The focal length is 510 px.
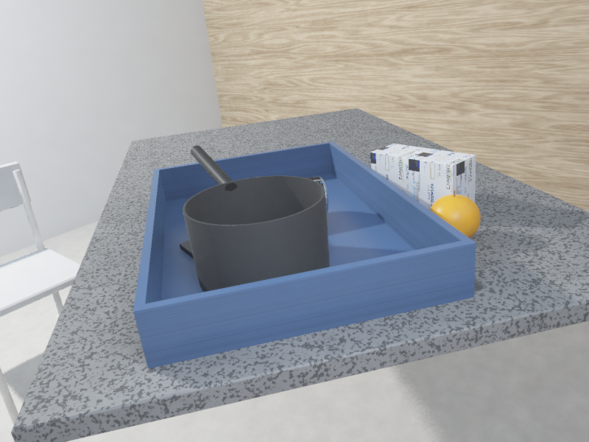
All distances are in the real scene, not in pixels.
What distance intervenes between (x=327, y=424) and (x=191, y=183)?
1.038 metres

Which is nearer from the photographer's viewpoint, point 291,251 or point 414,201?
point 291,251

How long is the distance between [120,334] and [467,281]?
1.433 feet

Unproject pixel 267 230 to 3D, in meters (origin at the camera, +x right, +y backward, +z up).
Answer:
(-0.033, -0.628, -0.011)

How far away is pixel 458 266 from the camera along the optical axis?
24.17 inches

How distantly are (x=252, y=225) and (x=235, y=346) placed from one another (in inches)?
5.71

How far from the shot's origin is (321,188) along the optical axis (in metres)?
0.727

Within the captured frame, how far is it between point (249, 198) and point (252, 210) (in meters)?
0.021

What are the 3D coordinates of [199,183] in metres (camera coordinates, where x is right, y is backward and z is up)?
(-0.208, -1.110, 0.083)

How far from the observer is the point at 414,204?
0.743 meters

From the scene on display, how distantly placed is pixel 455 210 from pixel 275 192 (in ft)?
0.901

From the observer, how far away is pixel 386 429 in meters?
1.669

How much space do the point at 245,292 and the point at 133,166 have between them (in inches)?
39.33

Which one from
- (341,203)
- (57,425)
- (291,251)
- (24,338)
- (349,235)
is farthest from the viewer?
(24,338)

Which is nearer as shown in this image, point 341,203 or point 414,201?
point 414,201

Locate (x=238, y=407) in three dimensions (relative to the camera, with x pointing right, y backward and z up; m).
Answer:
(-0.200, -1.837, -0.673)

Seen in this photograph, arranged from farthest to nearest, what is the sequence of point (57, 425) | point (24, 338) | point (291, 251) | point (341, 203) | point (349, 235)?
point (24, 338) → point (341, 203) → point (349, 235) → point (291, 251) → point (57, 425)

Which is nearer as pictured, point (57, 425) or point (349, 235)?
point (57, 425)

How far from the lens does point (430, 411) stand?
67.85 inches

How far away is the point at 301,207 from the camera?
797 millimetres

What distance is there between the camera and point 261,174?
1.135 meters

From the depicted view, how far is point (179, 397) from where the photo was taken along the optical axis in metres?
0.529

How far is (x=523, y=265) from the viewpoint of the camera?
696 millimetres
